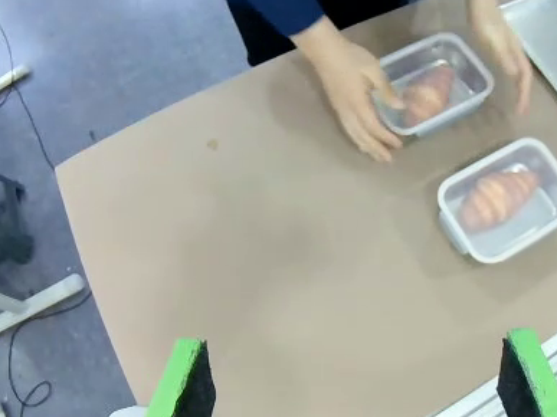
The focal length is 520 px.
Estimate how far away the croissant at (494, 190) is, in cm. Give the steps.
True size ≈ 6.8 cm
Edges: (487, 175), (508, 217)
Size in the image = √((508 − 487)² + (217 − 175)²) = 47 px
Depth = focal length × true size ÷ size in the image = 520 × 6.8 ÷ 47 = 75.2 cm
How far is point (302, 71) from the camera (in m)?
0.830
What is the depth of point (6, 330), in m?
1.506
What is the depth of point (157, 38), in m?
1.911
